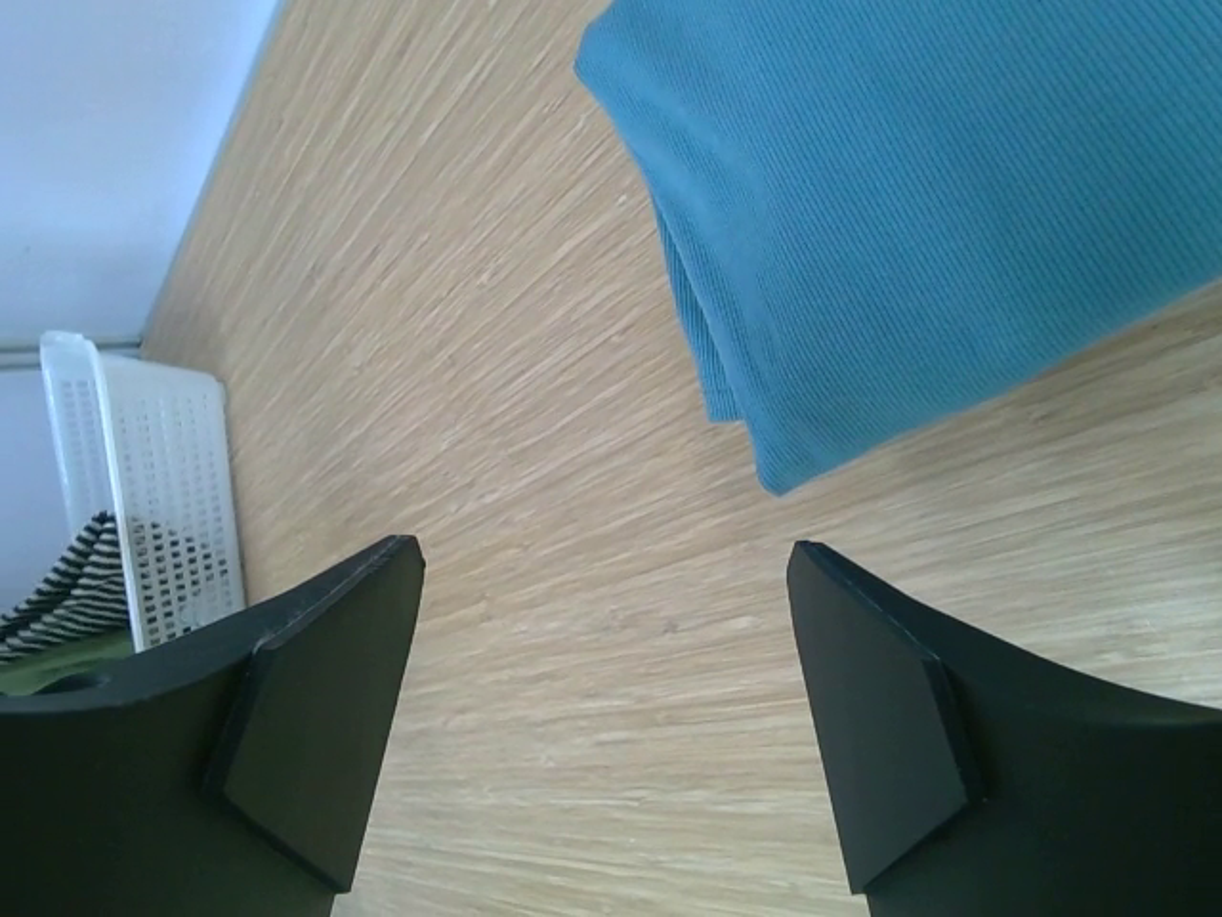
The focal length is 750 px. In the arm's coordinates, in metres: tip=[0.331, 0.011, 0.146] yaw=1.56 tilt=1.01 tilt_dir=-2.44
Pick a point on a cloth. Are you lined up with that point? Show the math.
Cloth: at (919, 199)
Going straight down, the gripper lands at: (901, 466)
Gap right in the picture ≈ 0.018 m
Gap up in the picture ≈ 0.075 m
Picture right, in the arm's axes = (cos(yaw), sin(yaw)) = (cos(1.56), sin(1.56)) = (0.011, 1.000)
Picture up, in the arm's axes = (-sin(yaw), cos(yaw)) = (-1.000, 0.011)
Move = gap right * picture right + gap up * picture up = 0.018 * (0.011, 1.000) + 0.075 * (-1.000, 0.011) = (-0.075, 0.019) m
Goal = tip + move = (0.331, 0.011) + (-0.075, 0.019) = (0.256, 0.030) m
Length of the move = sqrt((-0.075)^2 + 0.019^2) = 0.077 m
Lined up (within 0.02 m)? 0.077 >= 0.02, so no
